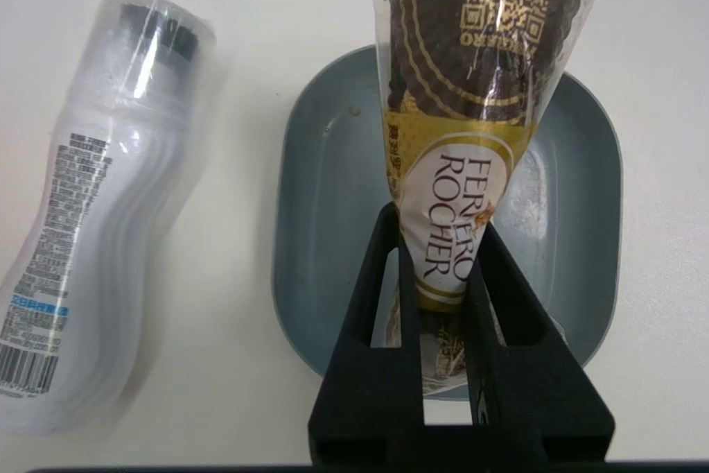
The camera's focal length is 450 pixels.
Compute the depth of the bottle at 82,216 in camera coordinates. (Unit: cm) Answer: 14.9 centimeters, roughly.
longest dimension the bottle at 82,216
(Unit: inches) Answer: around 6.1 inches
